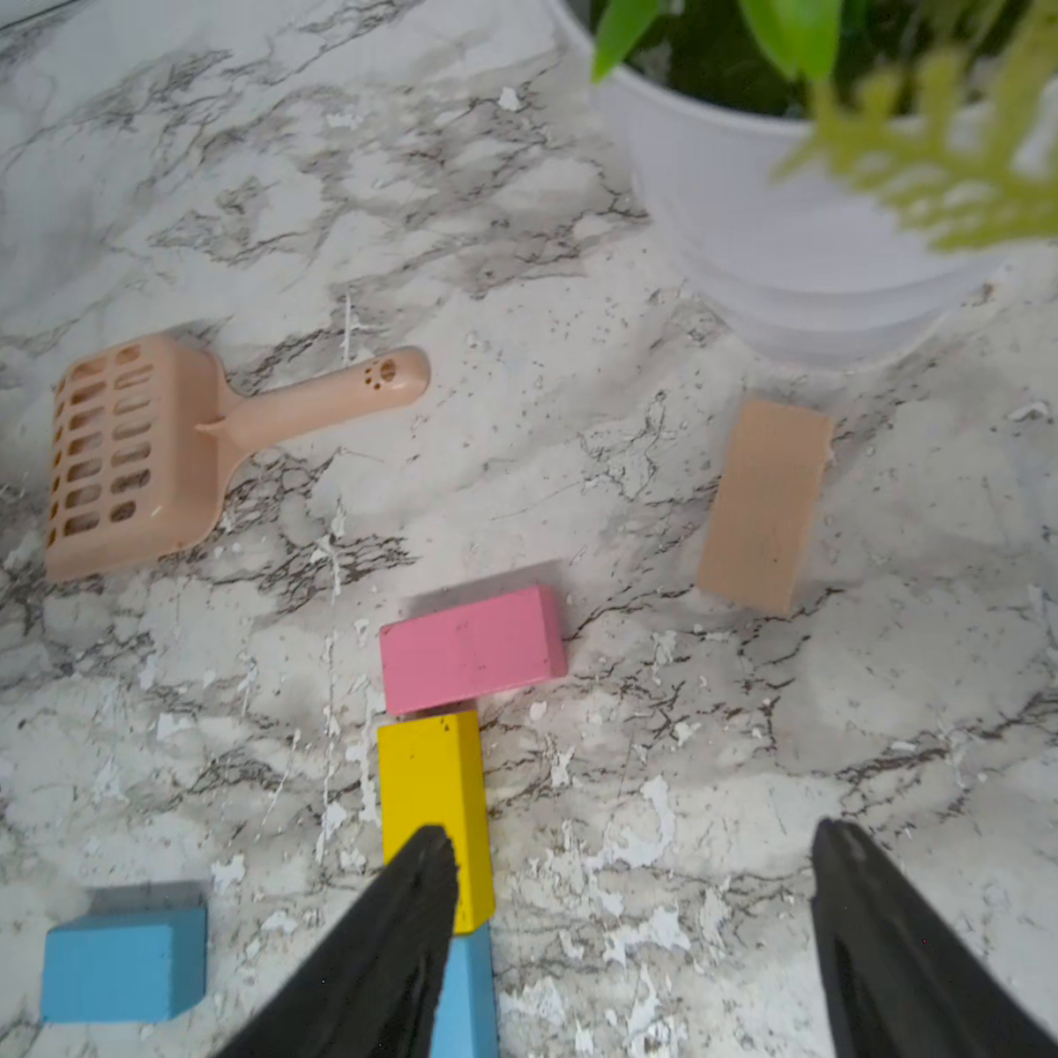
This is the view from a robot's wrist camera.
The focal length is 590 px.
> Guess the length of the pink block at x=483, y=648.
Probably 2.5in.
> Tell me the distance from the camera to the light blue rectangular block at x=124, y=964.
Depth: 8.2in.
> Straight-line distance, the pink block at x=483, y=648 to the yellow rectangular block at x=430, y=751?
1.4in or so.
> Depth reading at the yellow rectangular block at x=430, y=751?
I'd estimate 7.6in.
